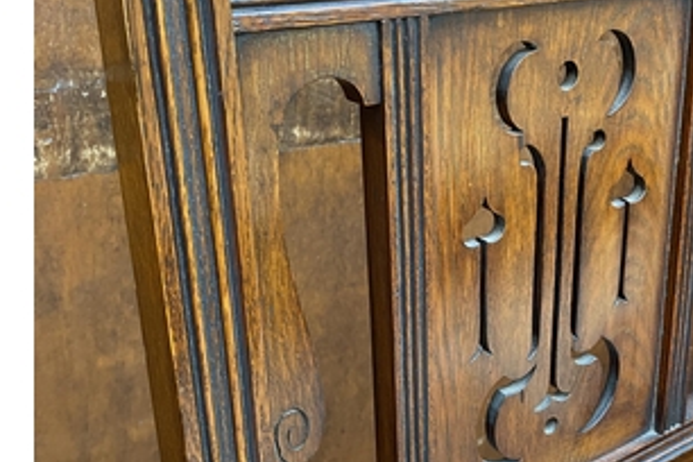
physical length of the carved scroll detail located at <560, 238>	29 cm
